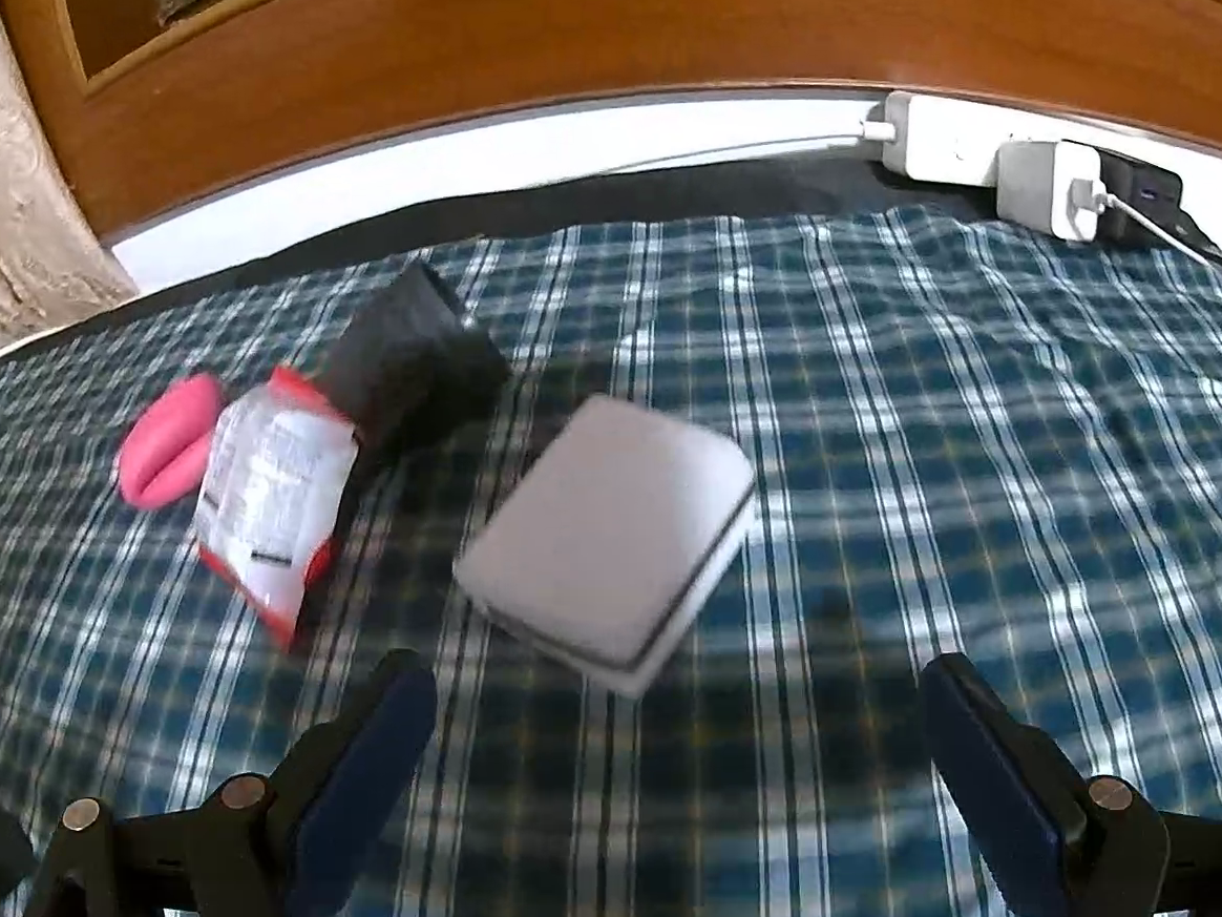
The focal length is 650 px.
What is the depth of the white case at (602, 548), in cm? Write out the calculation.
True size ≈ 6.5 cm
Edges: (538, 646), (687, 421)
Size in pixels = √((687 − 538)² + (646 − 421)²) = 270 px
Depth = focal length × true size ÷ size in pixels = 650 × 6.5 ÷ 270 = 15.6 cm
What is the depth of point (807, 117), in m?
0.305
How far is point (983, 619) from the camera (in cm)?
15.0
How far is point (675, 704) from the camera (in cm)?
14.3
